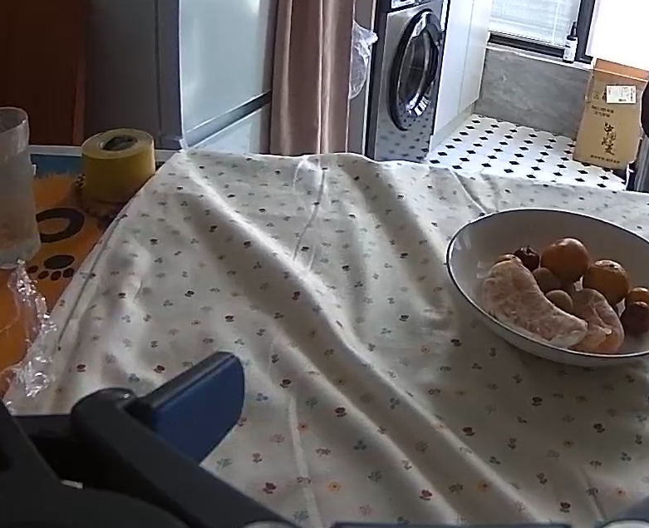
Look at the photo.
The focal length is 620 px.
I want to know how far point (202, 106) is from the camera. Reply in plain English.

Its depth is about 1.17 m.

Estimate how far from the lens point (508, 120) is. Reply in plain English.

It's roughly 2.92 m from the lens.

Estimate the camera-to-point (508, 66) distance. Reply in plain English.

About 2.79 m from the camera.

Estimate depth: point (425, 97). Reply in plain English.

It's roughly 2.20 m from the lens.

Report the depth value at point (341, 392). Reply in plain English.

0.40 m or so.

